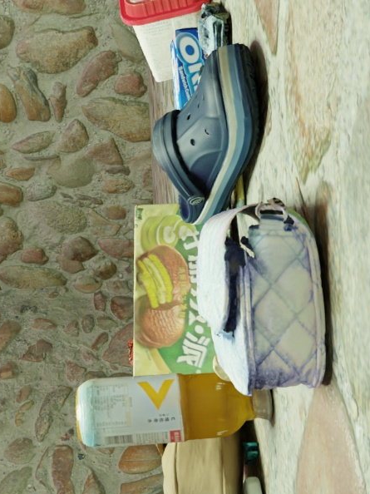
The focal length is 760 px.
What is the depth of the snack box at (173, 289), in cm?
88.7
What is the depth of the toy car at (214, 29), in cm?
86.0
